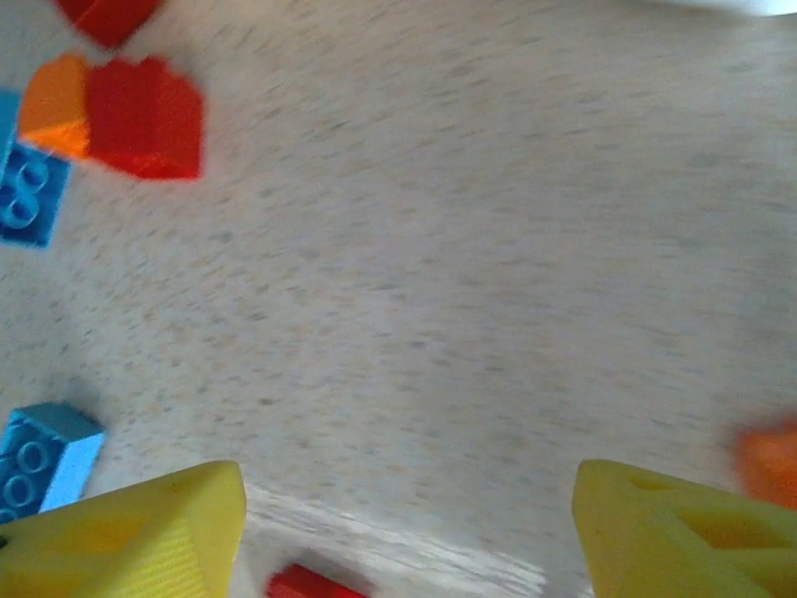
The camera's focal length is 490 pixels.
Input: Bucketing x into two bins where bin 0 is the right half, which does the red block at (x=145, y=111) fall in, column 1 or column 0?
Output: Column 1.
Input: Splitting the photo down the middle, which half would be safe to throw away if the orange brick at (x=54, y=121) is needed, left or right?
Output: Right.
